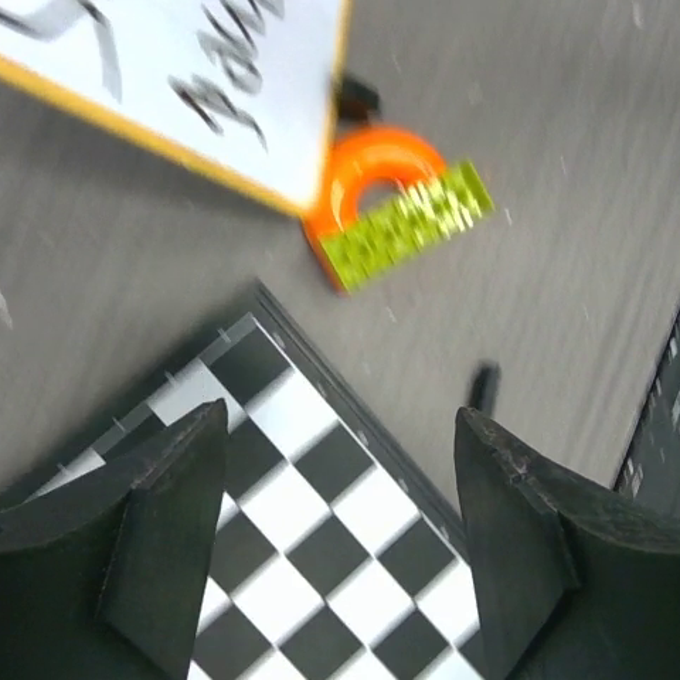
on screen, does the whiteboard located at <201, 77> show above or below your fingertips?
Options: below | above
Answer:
above
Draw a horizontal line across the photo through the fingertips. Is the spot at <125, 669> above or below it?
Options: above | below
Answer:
below
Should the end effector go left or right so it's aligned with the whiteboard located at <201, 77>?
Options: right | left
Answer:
left
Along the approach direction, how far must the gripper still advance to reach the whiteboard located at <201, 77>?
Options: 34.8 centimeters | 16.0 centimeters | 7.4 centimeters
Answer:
16.0 centimeters
